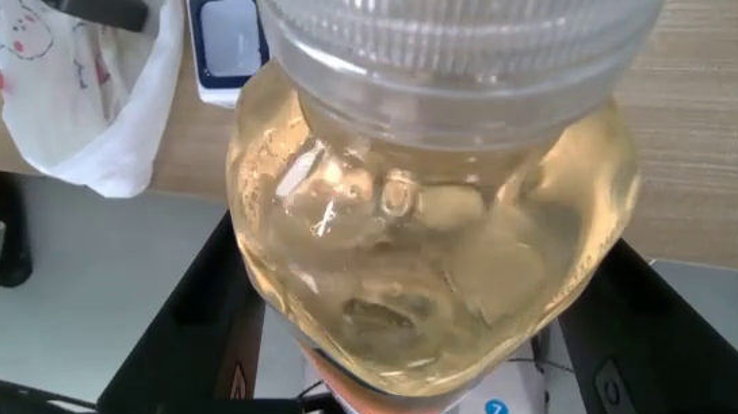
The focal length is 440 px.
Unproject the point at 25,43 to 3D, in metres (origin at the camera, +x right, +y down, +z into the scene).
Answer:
(-0.378, -0.180, 0.478)

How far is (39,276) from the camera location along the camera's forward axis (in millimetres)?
1798

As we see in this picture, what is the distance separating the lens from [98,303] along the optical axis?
1.683 meters

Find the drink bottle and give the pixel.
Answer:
(432, 211)

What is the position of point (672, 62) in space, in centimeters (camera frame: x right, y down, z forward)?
(23.2, -11.1, 34.0)

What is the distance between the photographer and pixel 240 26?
40.4 centimetres

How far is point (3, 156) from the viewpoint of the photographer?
0.652m

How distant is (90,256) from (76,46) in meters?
1.429

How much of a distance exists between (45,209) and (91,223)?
26.9cm

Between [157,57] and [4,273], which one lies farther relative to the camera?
[4,273]

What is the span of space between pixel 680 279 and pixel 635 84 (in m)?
0.814

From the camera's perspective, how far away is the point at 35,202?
176.5 centimetres

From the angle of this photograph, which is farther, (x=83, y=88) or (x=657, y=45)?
(x=83, y=88)

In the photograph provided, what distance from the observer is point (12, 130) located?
44.6 cm

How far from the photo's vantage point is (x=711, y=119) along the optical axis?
336mm

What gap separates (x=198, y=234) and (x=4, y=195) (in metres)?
0.938

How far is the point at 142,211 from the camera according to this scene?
1.550m

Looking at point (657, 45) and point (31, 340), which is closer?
point (657, 45)
